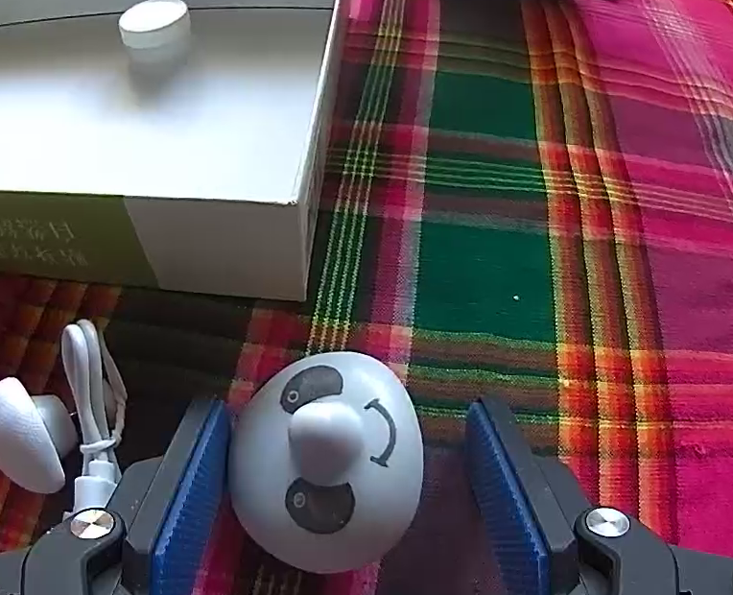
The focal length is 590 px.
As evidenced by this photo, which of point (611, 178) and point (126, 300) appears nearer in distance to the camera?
point (126, 300)

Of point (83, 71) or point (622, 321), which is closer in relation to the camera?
point (622, 321)

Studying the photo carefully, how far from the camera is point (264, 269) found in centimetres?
13.6

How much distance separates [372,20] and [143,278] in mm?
148

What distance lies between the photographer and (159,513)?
0.080 m

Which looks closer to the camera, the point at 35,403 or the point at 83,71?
the point at 35,403

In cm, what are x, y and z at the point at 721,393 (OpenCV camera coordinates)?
(9.3, 2.6, 13.4)

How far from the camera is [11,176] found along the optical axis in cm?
16.8

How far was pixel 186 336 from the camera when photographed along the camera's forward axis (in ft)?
0.459

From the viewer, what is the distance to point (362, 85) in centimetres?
19.7

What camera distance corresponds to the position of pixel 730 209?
0.172 m

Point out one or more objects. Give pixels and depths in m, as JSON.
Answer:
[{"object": "box", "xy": [40, 236], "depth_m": 0.130}, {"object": "white face toy", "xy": [329, 470], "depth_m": 0.098}, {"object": "white cap", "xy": [154, 29], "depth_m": 0.184}]

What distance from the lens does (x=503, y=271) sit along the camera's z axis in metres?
0.154

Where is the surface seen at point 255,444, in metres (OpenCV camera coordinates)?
(-0.020, 0.028, 0.107)

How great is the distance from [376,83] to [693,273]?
4.87 inches

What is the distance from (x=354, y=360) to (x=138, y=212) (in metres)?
0.056

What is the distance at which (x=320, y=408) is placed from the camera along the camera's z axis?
0.100 meters

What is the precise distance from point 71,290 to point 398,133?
110 millimetres
